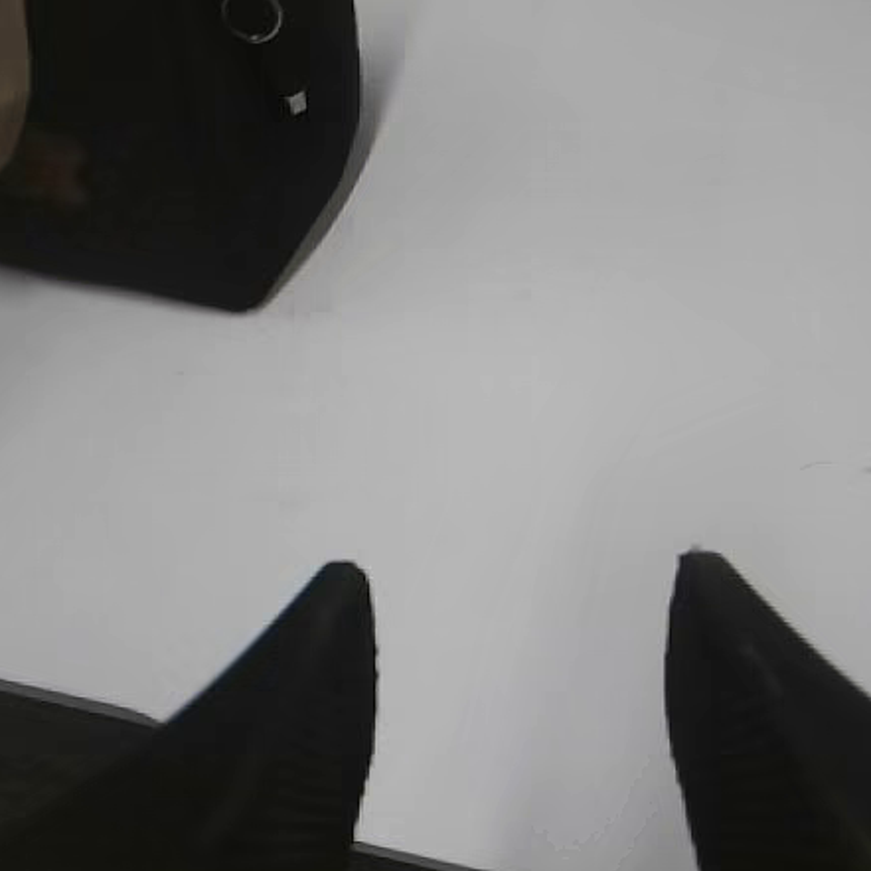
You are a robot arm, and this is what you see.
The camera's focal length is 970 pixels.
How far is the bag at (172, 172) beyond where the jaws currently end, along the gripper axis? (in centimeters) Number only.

28.5

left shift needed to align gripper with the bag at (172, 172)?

Yep

